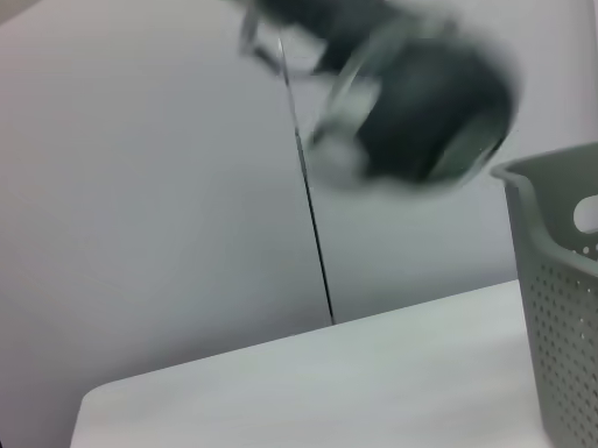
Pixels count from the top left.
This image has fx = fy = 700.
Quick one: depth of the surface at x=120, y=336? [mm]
About 786mm from the camera.
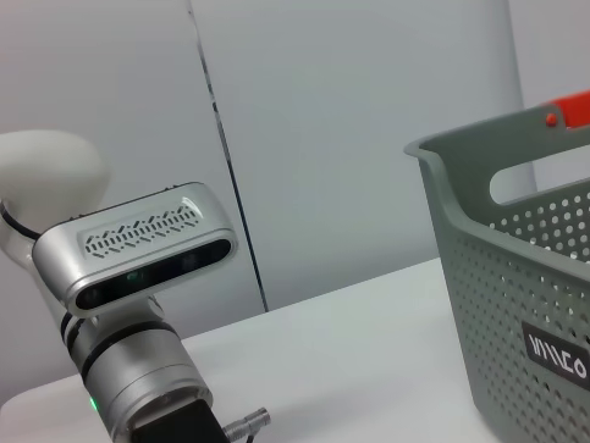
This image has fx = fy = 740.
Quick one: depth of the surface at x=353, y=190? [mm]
About 854mm from the camera.
